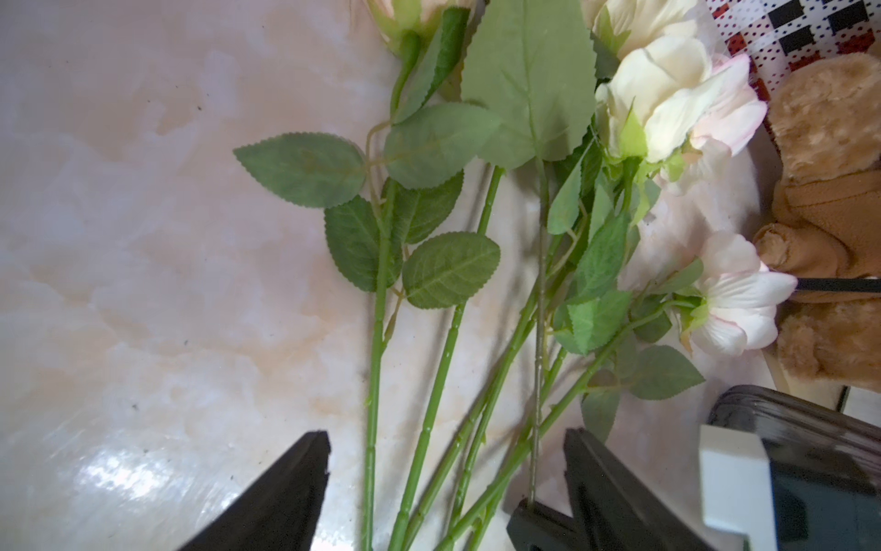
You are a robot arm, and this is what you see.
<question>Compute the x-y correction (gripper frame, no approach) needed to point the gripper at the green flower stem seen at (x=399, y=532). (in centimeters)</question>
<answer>Left: 2.3cm and down: 9.0cm</answer>
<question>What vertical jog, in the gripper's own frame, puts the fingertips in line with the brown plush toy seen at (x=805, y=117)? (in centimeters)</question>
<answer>Up: 8.0cm</answer>
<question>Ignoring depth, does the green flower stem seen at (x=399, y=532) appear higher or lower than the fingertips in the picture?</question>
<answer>Lower</answer>
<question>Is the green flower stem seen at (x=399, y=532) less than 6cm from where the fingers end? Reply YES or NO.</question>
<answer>NO</answer>
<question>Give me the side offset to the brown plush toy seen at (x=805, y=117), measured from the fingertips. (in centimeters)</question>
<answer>Right: 28.5cm</answer>
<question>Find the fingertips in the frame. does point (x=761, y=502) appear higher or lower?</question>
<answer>Lower</answer>
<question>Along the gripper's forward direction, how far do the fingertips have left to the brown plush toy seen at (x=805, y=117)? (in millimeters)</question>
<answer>206mm</answer>
